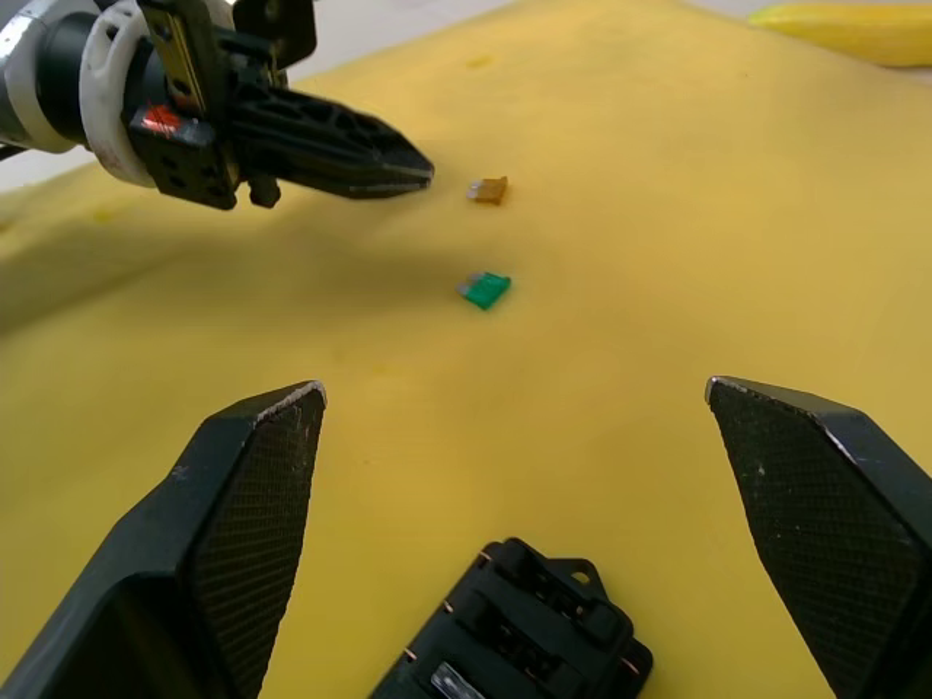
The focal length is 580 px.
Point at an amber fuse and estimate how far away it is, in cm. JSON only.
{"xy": [491, 190], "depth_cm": 28.8}
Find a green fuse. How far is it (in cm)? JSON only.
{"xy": [485, 290], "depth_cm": 24.2}
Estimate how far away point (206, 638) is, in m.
0.061
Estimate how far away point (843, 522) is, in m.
0.068
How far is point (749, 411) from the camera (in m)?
0.092
